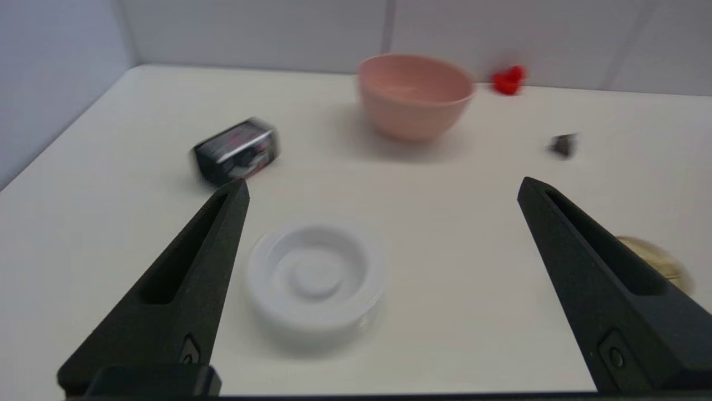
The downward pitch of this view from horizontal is 42°.
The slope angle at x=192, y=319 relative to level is 86°.
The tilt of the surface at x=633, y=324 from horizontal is 87°.
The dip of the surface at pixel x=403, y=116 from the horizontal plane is 71°.
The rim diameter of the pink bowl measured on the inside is 0.139 m.
